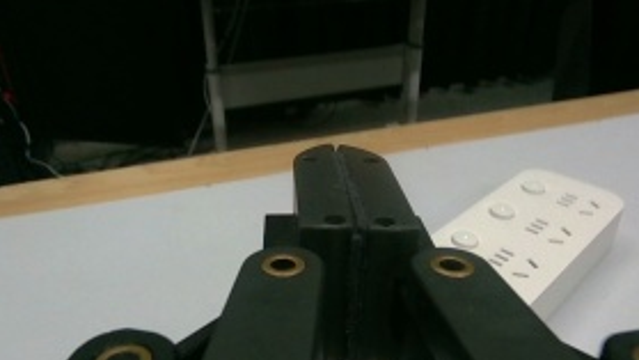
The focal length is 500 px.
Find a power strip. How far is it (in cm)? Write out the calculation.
Location: (541, 228)
Edge pixels: (491, 196), (593, 265)
Size in pixels = sqrt((593 - 491)^2 + (265 - 196)^2) = 123 px
Physical size: about 7.1 cm
Distance = focal length * physical size / size in pixels = 500 * 7.1 / 123 = 28.9 cm
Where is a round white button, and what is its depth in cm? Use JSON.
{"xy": [466, 235], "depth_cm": 28.3}
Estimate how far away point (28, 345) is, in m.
0.26
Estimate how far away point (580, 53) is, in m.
1.50
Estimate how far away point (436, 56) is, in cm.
259.9
